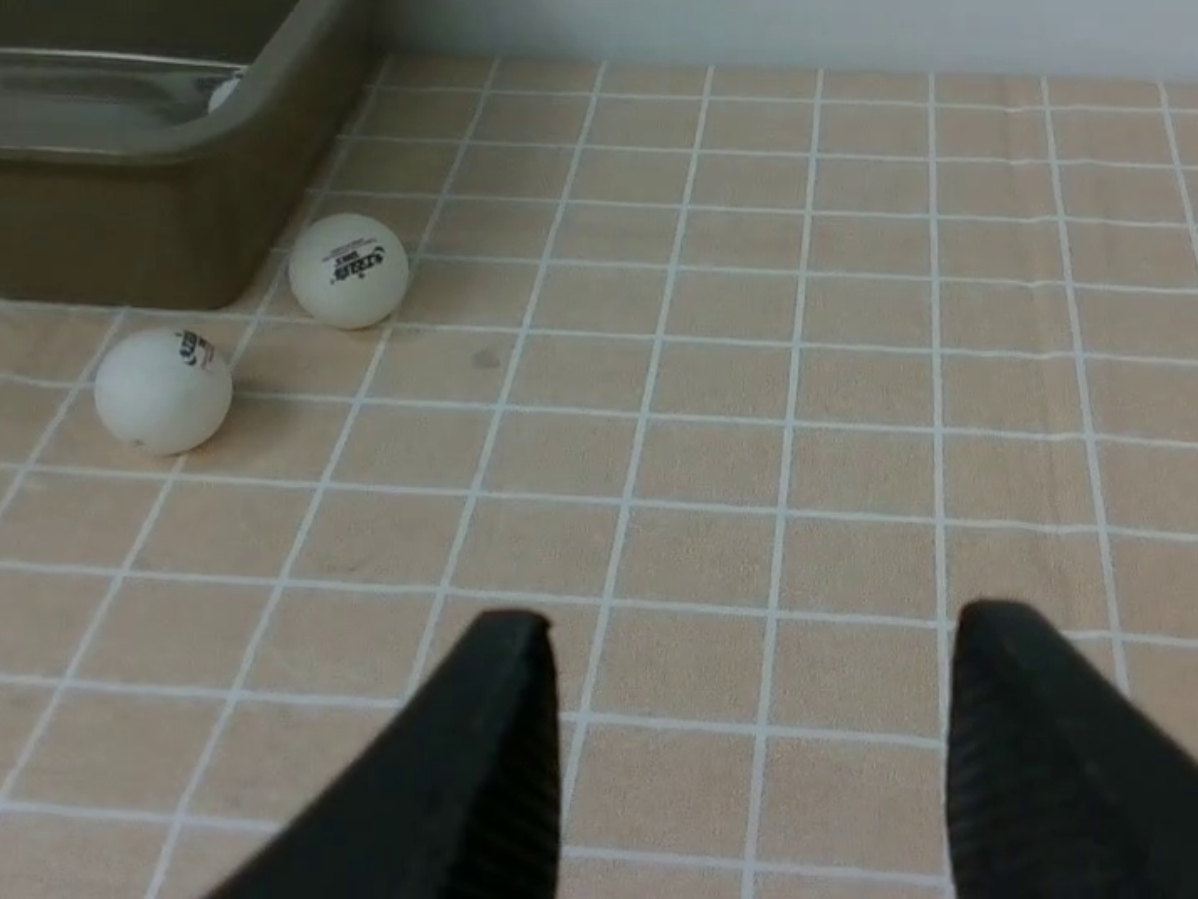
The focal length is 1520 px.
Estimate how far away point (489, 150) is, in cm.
62.2
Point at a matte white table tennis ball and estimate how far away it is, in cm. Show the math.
Position in the image: (345, 257)
Opposite edges: (288, 271), (409, 271)
Span in pixels = 409 − 288 = 121 px
Actual span ≈ 4.0 cm
Depth = focal length × actual span / span in pixels = 1520 × 4.0 / 121 = 50.2 cm
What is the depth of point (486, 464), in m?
0.482
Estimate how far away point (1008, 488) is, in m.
0.469
